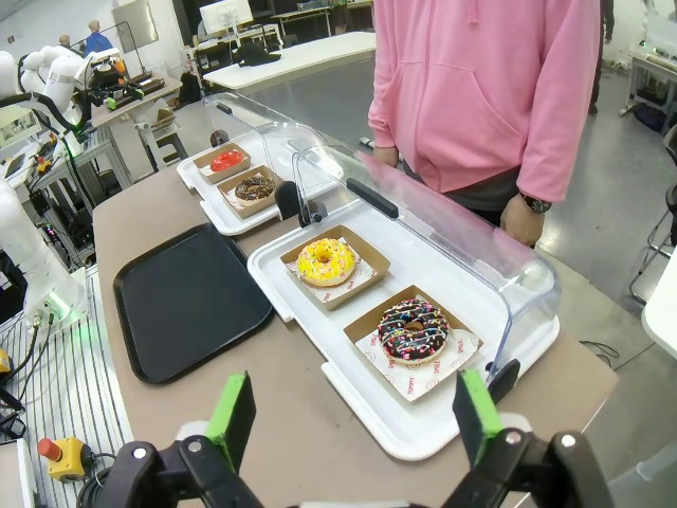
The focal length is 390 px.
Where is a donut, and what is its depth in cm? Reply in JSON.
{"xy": [413, 328], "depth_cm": 48.5}
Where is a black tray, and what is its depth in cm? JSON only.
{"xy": [188, 298], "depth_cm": 69.0}
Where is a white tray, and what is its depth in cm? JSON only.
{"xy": [413, 431], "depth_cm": 41.1}
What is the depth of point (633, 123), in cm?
226.3
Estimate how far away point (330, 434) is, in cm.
43.2
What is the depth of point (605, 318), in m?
1.300
